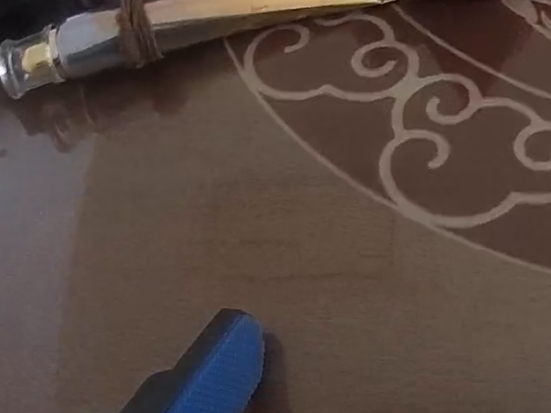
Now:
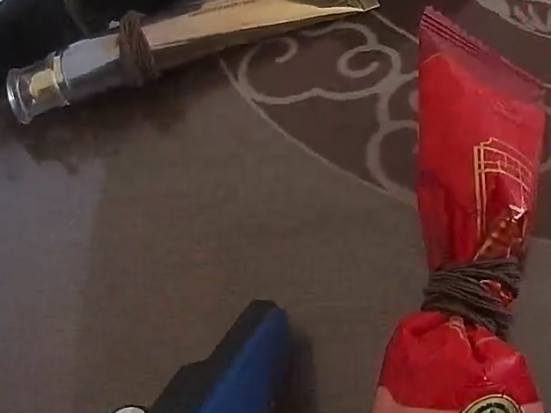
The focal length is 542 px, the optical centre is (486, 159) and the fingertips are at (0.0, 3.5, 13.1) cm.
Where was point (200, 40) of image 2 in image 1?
[206, 23]
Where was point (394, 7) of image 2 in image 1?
[415, 2]
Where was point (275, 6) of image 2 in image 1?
out of view
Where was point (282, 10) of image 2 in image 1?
out of view
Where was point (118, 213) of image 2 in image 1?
[111, 203]
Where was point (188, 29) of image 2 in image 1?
[194, 10]
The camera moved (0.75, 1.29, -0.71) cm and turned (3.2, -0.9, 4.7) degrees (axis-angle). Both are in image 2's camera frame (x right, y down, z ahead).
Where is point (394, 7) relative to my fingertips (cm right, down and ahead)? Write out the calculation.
In image 1: (415, 2)
Lens distortion: small
Without the rotation = (415, 2) rotated by (-3.2, 0.9, -4.7) degrees = (413, 40)
Shift in y = 40 - 7 = 33 px
Pixels from centre = 40 - 159 = -119 px
Depth = (focal length · move down - pixels from centre · move ahead) / shift = (542 · 1.29 - (-119) · (-0.71)) / 33 = (699.18 - 84.49) / 33 = 614.69 / 33 = 18.6 cm
Right of the camera ≈ -3.3 cm
Down from the camera ≈ -5.4 cm
From the fingertips = (right, down, depth) - fingertips = (-3.3, -5.4, 18.6) - (0.0, 3.5, 13.1) = (-3.3, -8.9, 5.5) cm
Between the fingers? no
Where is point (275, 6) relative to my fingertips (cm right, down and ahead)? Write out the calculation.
In image 1: out of view, so can't triangulate
Depth by eye ≈ 16.9 cm
Right of the camera ≈ -7.2 cm
Down from the camera ≈ -5.2 cm
From the fingertips = (right, down, depth) - fingertips = (-7.2, -5.2, 16.9) - (0.0, 3.5, 13.1) = (-7.2, -8.7, 3.8) cm
Between the fingers? no
